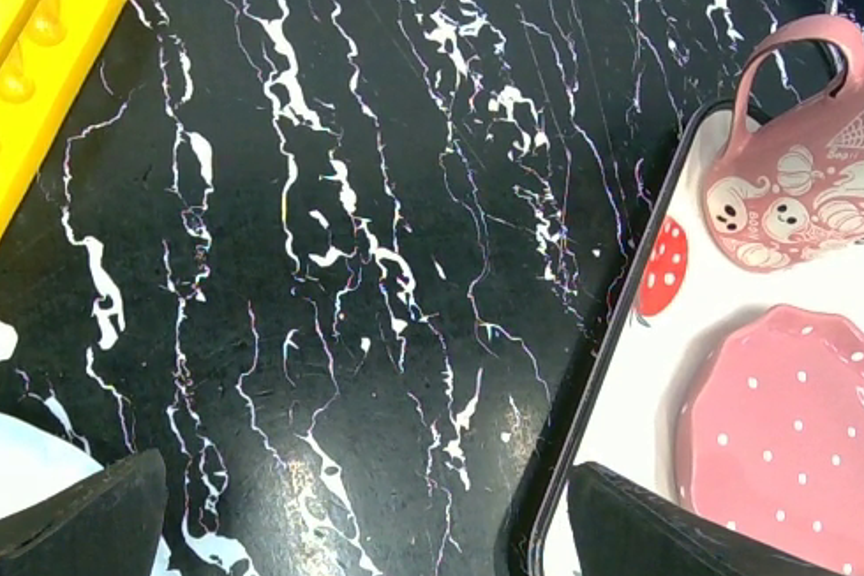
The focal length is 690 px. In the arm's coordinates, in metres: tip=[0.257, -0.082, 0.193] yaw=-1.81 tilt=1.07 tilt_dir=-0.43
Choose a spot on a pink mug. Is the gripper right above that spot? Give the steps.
Pink mug: at (836, 173)
Going straight down, the gripper lands at: (247, 492)
Error right in the image ~ 0.274 m
Error up in the image ~ 0.161 m
Image right, in the arm's axes = (cos(yaw), sin(yaw)) = (cos(-1.81), sin(-1.81)) = (-0.237, -0.972)
Image up, in the arm's axes = (-sin(yaw), cos(yaw)) = (0.972, -0.237)
Move = error right * image right + error up * image up = 0.274 * (-0.237, -0.972) + 0.161 * (0.972, -0.237) = (0.092, -0.304) m
Target = tip + move = (0.257, -0.082) + (0.092, -0.304) = (0.349, -0.386) m
Distance to move = sqrt(0.092**2 + (-0.304)**2) = 0.318 m
Lined up (within 0.02 m)? 0.318 >= 0.02, so no
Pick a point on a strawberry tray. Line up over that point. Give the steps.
Strawberry tray: at (686, 296)
Going straight down, the gripper lands at: (247, 492)
Error right in the image ~ 0.258 m
Error up in the image ~ 0.121 m
Image right, in the arm's axes = (cos(yaw), sin(yaw)) = (cos(-1.81), sin(-1.81)) = (-0.237, -0.972)
Image up, in the arm's axes = (-sin(yaw), cos(yaw)) = (0.972, -0.237)
Move = error right * image right + error up * image up = 0.258 * (-0.237, -0.972) + 0.121 * (0.972, -0.237) = (0.056, -0.279) m
Target = tip + move = (0.257, -0.082) + (0.056, -0.279) = (0.313, -0.361) m
Distance to move = sqrt(0.056**2 + (-0.279)**2) = 0.285 m
Lined up before the move (within 0.02 m)? 0.285 >= 0.02, so no
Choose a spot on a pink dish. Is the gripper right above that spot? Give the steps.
Pink dish: at (804, 446)
Going straight down, the gripper lands at: (247, 492)
Error right in the image ~ 0.334 m
Error up in the image ~ 0.032 m
Image right, in the arm's axes = (cos(yaw), sin(yaw)) = (cos(-1.81), sin(-1.81)) = (-0.237, -0.972)
Image up, in the arm's axes = (-sin(yaw), cos(yaw)) = (0.972, -0.237)
Move = error right * image right + error up * image up = 0.334 * (-0.237, -0.972) + 0.032 * (0.972, -0.237) = (-0.048, -0.332) m
Target = tip + move = (0.257, -0.082) + (-0.048, -0.332) = (0.209, -0.414) m
Distance to move = sqrt((-0.048)**2 + (-0.332)**2) = 0.335 m
Lined up (within 0.02 m)? 0.335 >= 0.02, so no
